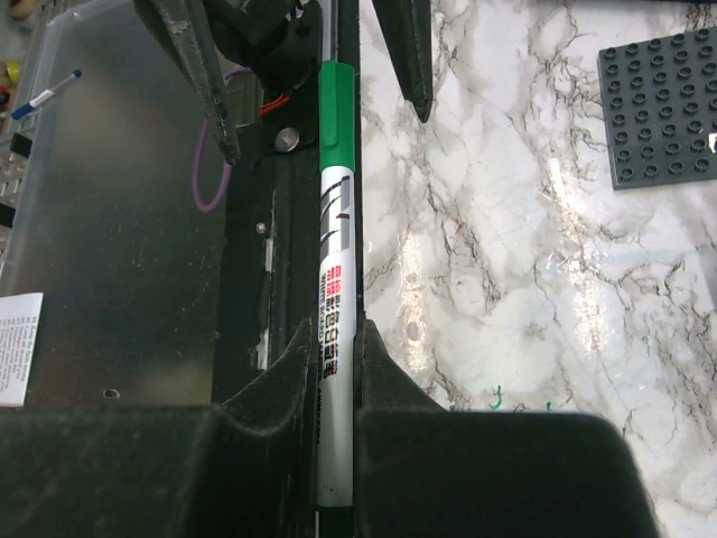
The width across the green cap at pixel (337, 77) works out to 0.011 m.
From where the picture was taken, the marker at pixel (337, 274) is about 0.121 m away.
The green cap at pixel (337, 77) sits 0.140 m from the camera.
